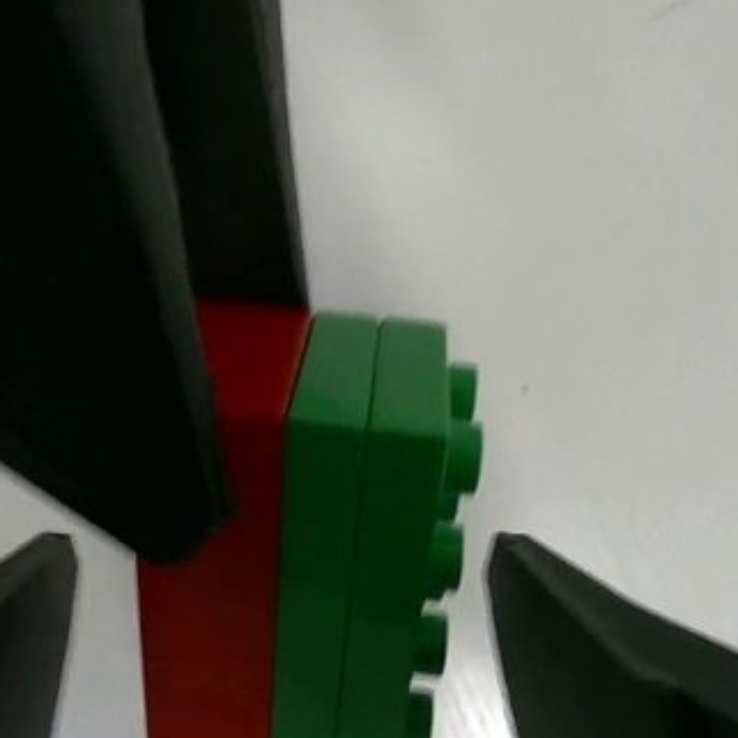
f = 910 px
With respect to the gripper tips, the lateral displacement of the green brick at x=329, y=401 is 0.7 centimeters to the right.
